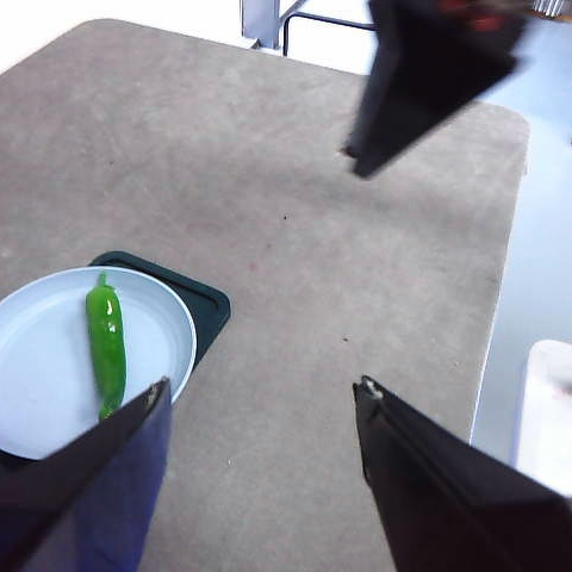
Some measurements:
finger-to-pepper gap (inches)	16.2
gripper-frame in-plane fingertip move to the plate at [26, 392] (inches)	8.2 left, 7.1 down
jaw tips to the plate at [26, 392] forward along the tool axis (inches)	12.1
